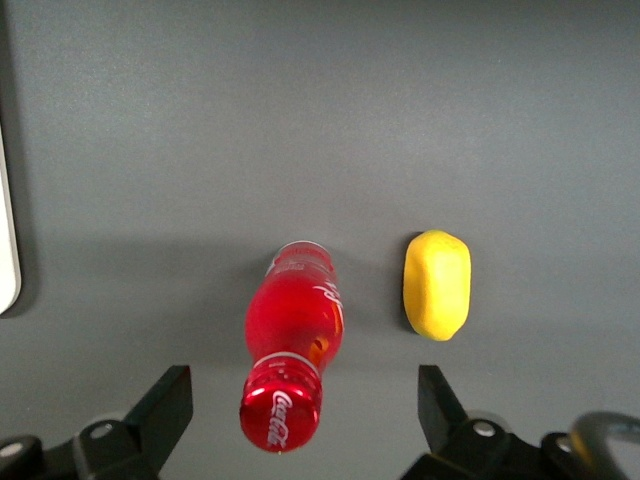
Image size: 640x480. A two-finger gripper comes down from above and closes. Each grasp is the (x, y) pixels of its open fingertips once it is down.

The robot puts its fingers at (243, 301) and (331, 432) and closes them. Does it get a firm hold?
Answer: Yes

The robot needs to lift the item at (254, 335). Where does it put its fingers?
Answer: [[224, 348], [349, 362]]

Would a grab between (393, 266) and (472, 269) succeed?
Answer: Yes

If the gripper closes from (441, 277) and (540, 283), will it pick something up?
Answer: No

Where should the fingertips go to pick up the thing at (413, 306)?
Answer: [[392, 281], [472, 281]]

